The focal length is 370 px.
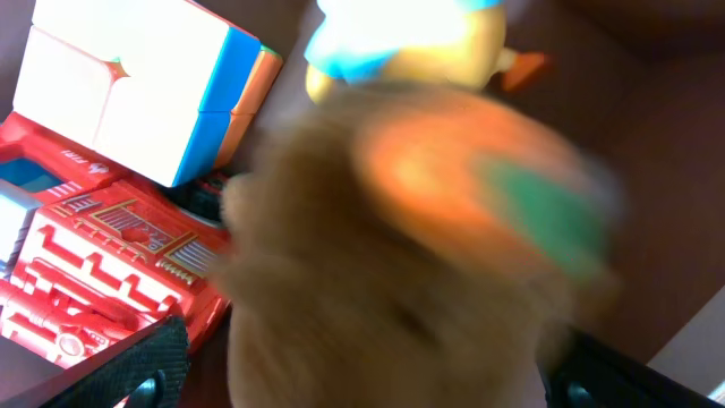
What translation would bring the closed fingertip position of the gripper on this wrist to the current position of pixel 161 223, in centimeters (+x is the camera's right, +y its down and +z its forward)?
(-6.1, -2.8, 1.6)

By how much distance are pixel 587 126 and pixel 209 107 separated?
0.137 meters

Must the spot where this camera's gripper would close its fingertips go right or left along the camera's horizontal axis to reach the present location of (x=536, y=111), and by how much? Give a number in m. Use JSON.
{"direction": "right", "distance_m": 0.068}

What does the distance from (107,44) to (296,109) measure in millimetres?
66

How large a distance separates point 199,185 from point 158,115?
3.3 cm

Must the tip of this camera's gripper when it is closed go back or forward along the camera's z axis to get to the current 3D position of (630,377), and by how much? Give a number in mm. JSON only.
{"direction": "back", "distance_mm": 31}

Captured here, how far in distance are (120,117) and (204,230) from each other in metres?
0.041

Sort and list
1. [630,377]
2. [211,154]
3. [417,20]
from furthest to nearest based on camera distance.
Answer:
[211,154] → [417,20] → [630,377]

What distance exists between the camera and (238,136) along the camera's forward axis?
143mm

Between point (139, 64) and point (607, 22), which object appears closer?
point (139, 64)

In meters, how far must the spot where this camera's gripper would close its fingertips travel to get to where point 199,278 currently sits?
0.048

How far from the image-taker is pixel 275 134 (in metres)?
0.149

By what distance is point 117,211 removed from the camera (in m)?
0.106

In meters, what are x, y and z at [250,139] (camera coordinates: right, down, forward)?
(-0.046, -0.027, 0.150)

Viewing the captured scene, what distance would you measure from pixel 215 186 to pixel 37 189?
0.161ft

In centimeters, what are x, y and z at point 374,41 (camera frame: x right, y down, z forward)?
(0.3, -4.4, 9.8)

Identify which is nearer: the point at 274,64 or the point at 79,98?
the point at 79,98

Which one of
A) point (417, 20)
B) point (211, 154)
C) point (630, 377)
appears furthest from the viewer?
point (211, 154)

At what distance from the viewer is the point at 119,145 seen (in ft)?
0.336

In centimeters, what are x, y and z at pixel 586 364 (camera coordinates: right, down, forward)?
(4.6, 3.3, 7.5)

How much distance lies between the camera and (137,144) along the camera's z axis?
0.335ft

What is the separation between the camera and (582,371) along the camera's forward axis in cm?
7.6

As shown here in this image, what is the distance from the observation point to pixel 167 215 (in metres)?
0.115

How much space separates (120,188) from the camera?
113 millimetres

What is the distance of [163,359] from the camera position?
85 millimetres

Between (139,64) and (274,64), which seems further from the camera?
(274,64)
